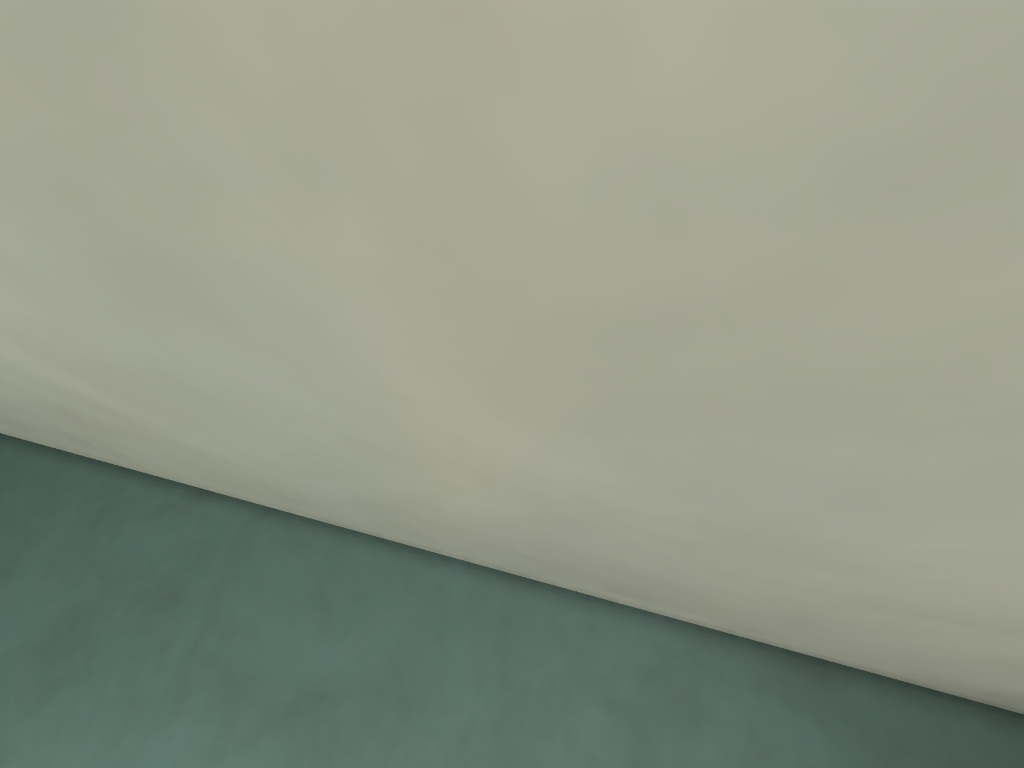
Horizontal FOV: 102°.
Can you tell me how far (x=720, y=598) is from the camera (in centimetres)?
59.3

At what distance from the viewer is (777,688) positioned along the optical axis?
807 mm

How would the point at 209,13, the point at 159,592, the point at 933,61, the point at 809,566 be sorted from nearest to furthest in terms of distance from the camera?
1. the point at 933,61
2. the point at 209,13
3. the point at 809,566
4. the point at 159,592

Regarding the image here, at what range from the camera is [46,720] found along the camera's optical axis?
91.9 cm

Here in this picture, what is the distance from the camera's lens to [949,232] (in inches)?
4.45

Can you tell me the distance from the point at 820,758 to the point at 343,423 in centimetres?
102.4

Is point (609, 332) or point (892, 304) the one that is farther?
point (609, 332)

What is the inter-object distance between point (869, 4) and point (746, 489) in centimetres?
25.8

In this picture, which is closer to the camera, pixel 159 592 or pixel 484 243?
pixel 484 243

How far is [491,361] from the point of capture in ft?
0.746

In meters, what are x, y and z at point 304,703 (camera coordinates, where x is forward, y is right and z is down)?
(0.882, -0.441, 0.680)

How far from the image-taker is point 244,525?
1.115m

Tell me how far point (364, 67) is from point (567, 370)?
14.6cm

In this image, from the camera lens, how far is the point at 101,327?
0.337 m

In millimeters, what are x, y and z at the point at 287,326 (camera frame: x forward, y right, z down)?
(254, -138, -35)

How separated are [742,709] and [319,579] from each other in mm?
952

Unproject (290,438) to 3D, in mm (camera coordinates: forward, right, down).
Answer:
(473, -253, 62)

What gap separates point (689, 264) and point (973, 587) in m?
0.392

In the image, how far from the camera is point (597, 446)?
282 millimetres

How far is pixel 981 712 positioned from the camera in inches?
29.77

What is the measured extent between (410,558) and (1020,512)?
3.347 feet

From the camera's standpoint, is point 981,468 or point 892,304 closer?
point 892,304

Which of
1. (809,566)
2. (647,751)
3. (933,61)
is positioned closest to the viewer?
(933,61)
